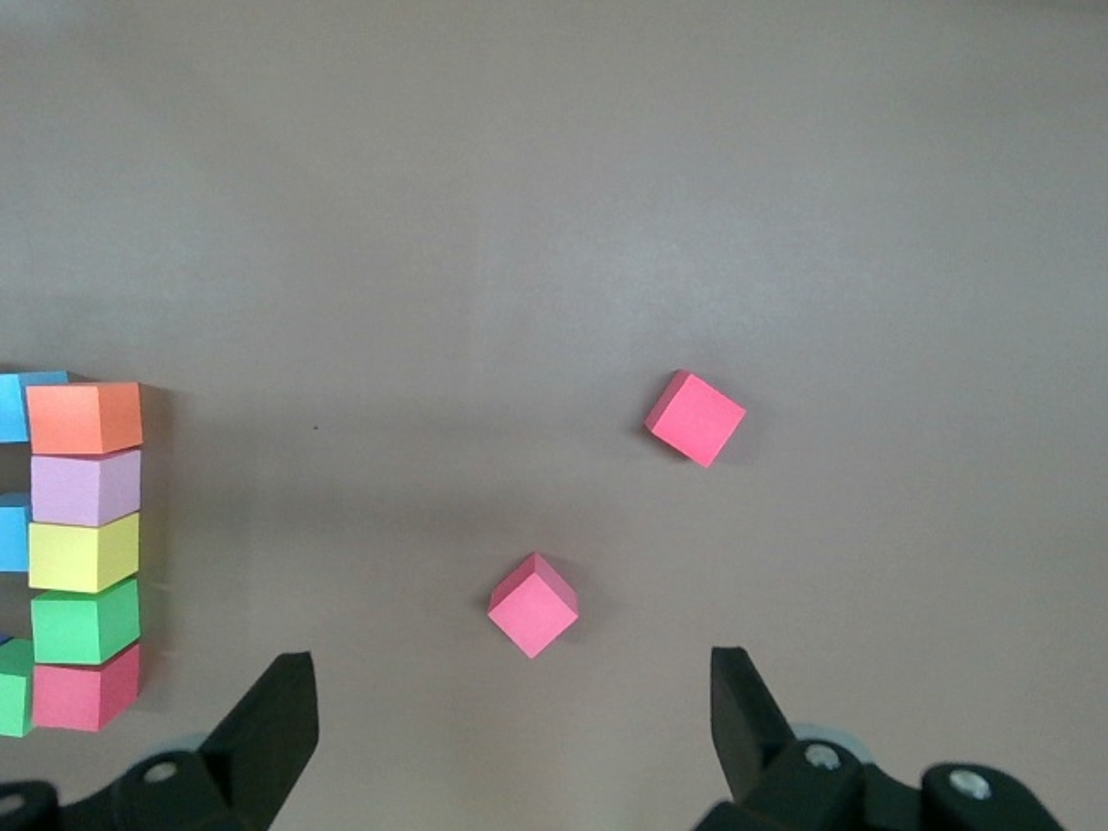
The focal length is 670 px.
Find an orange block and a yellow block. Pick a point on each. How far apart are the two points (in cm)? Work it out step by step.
Orange block: at (78, 419), depth ≈ 58.0 cm
Yellow block: at (75, 558), depth ≈ 59.5 cm
Difference in the image plane ≈ 12.5 cm
Depth difference = 59.5 - 58.0 = 1.5 cm
Straight-line distance = √(difference in the image plane² + depth difference²) = √(12.5² + 1.5²) = 12.6 cm
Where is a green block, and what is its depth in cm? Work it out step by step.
Location: (78, 627)
Edges: (81, 593), (92, 663)
Span in pixels = √((92 - 81)² + (663 - 593)²) = 71 px
Physical span ≈ 6.6 cm
Depth = focal length · physical span / span in pixels = 670 · 6.6 / 71 = 62.3 cm
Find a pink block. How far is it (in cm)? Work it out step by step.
Location: (532, 605)
Edges: (505, 633), (560, 578)
Span in pixels = √((560 - 505)² + (633 - 578)²) = 78 px
Physical span ≈ 7.0 cm
Depth = focal length · physical span / span in pixels = 670 · 7.0 / 78 = 60.1 cm
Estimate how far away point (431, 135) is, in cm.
61.2
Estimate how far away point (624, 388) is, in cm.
63.9
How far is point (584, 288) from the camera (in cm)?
62.8
